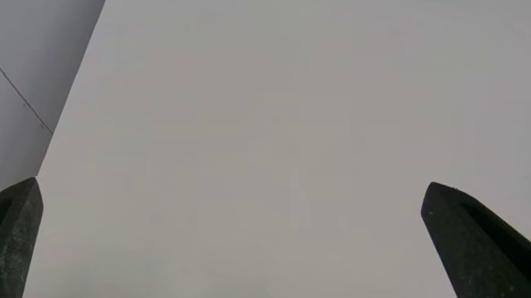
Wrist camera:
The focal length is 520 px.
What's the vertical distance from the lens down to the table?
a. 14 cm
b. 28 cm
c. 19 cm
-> b
